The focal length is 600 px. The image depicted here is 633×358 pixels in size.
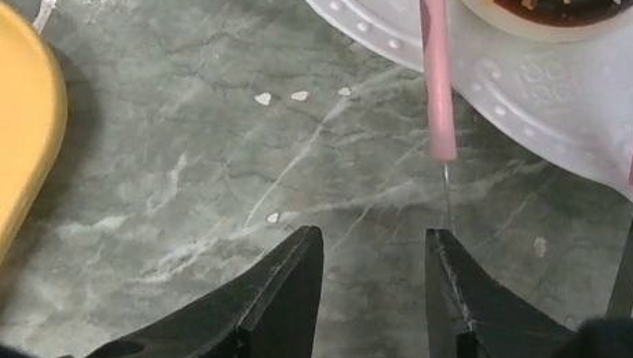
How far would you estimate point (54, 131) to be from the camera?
17.1cm

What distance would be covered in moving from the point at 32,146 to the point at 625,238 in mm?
175

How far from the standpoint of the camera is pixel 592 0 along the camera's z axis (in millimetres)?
149

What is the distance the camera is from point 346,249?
0.572ft

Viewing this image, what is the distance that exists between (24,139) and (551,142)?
14.7 centimetres

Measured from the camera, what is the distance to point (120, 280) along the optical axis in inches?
6.94

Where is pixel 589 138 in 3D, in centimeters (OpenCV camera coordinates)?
(7.7, -1.1, 16.0)

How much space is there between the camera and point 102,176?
180mm

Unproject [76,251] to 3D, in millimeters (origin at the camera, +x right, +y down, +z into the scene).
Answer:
(-67, 20, 178)

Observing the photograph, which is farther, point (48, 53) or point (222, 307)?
point (48, 53)

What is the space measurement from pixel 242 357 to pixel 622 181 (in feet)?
0.399

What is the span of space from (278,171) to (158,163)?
1.35 inches

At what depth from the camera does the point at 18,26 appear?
172mm

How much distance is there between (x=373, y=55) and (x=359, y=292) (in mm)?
71

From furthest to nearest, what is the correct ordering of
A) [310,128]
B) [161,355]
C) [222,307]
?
[310,128] → [222,307] → [161,355]

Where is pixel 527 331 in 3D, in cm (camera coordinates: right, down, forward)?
(2.8, 2.0, 7.7)

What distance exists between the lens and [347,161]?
178 millimetres

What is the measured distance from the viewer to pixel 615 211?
6.79 inches

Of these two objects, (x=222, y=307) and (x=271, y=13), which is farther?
(x=271, y=13)

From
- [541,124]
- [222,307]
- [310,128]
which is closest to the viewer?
[222,307]

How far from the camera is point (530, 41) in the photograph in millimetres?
167

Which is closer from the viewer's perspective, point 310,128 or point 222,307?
point 222,307

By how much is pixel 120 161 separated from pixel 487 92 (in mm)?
107
